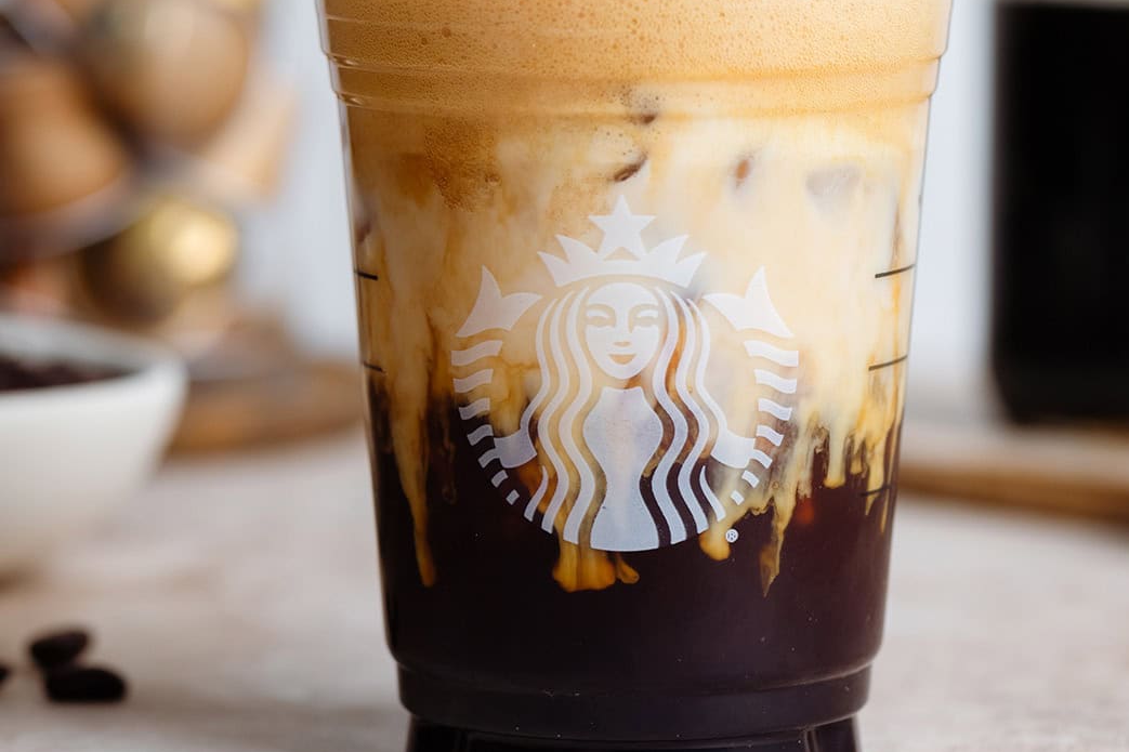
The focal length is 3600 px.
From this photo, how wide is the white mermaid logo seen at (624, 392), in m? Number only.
0.046
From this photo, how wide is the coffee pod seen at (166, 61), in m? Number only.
0.036
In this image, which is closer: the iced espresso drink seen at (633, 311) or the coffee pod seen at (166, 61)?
iced espresso drink
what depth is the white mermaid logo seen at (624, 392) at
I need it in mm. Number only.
497
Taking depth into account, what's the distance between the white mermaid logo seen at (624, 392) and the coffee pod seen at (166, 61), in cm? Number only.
30.2
